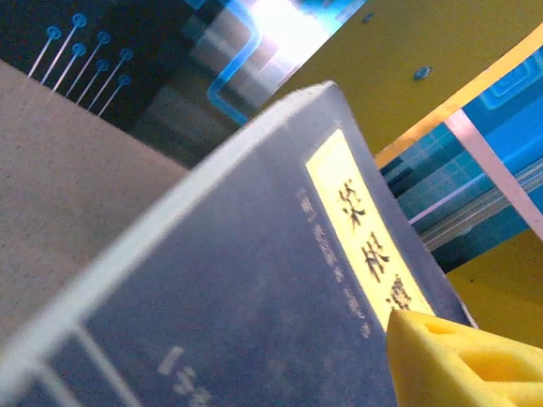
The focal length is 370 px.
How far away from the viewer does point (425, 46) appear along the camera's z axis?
9.92 inches

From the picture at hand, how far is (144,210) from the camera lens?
560 mm

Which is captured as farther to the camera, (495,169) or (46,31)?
(46,31)

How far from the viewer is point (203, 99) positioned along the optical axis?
0.615 meters

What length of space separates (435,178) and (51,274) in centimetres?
75.0

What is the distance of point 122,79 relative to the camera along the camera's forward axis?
57.3 cm

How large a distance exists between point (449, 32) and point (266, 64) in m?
0.389

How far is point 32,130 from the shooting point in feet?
1.620

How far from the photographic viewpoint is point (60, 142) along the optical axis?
1.696ft

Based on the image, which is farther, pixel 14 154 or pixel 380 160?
pixel 14 154

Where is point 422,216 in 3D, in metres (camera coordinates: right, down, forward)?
(0.372, 0.032, 0.895)

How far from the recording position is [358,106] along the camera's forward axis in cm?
27.7

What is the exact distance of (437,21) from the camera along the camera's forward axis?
255mm

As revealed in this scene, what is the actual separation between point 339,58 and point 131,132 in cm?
43.1

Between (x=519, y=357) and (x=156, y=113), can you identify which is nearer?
(x=519, y=357)

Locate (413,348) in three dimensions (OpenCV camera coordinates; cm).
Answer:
(3.0, 3.0, 7.7)

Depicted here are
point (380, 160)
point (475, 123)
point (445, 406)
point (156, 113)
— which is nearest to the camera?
point (445, 406)

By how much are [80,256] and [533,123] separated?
33.52 inches

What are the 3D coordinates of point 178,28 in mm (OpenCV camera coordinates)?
(-138, -260, 533)

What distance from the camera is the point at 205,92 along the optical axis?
607 mm

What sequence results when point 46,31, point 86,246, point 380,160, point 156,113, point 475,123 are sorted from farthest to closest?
point 475,123 > point 156,113 > point 46,31 > point 86,246 > point 380,160

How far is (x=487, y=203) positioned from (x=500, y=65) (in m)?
0.751

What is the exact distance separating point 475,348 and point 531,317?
0.624 metres
